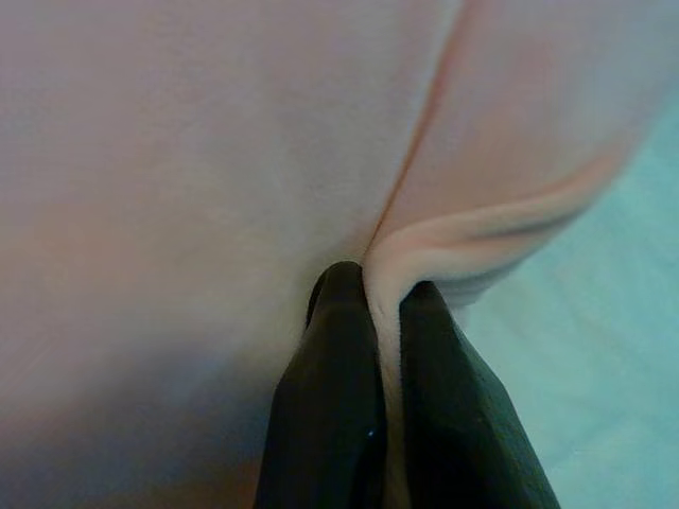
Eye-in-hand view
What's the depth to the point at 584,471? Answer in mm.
218 millimeters from the camera.
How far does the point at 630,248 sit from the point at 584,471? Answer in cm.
Roughly 15.6 centimeters in a straight line.
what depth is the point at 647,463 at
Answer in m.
Approximately 0.228 meters.
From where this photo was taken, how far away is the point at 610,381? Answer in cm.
Approximately 24.6 centimeters.
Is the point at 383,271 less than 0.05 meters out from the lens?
no
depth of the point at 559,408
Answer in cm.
23.0 centimeters or so.
